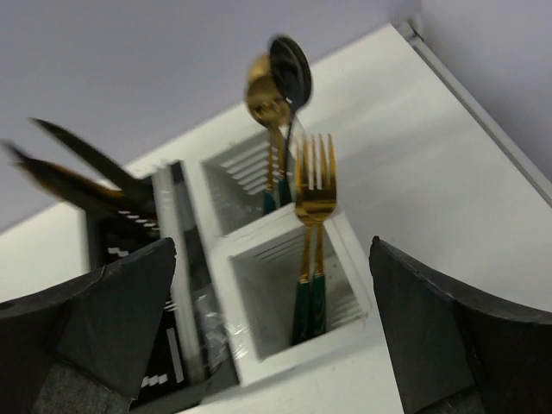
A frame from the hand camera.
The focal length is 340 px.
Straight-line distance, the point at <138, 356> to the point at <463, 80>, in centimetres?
46.2 centimetres.
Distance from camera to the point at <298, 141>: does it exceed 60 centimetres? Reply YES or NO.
NO.
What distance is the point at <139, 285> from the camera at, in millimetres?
113 millimetres.
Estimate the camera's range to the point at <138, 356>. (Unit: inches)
4.5 inches.
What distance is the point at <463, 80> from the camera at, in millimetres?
421 millimetres.
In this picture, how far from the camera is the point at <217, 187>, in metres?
0.284 metres.
